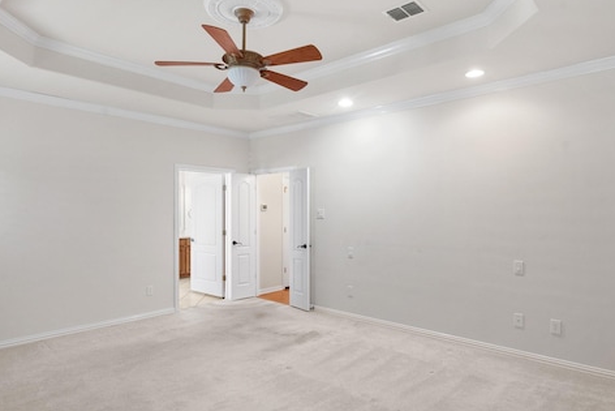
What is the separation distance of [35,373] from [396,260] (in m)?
3.83

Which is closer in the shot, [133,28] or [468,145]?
[133,28]

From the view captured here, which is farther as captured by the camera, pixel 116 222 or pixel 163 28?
pixel 116 222

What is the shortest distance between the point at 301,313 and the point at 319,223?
1.29 m

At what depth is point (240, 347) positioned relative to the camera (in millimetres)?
4164

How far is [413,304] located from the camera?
467 cm

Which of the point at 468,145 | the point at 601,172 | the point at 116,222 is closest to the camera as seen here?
the point at 601,172

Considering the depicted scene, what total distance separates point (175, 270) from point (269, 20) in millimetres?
3709

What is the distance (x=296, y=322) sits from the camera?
5100mm

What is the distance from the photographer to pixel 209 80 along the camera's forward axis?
16.3 ft

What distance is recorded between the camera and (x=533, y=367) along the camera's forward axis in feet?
11.8

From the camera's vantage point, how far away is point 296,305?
5844mm

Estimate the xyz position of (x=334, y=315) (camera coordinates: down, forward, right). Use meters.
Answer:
(1.52, 5.46, 0.37)

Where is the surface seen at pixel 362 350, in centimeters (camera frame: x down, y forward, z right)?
(148, 404, 57)

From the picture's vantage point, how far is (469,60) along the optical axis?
3.56m

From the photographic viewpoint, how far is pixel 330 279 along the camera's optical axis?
557cm

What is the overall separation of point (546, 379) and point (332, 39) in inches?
139

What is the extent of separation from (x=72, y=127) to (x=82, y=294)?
1.99 meters

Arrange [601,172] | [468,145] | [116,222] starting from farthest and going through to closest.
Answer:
[116,222], [468,145], [601,172]

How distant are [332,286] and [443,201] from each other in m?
1.97

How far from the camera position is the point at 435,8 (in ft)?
10.6

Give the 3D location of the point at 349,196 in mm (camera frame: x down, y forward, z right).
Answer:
(-115, 5347, 563)
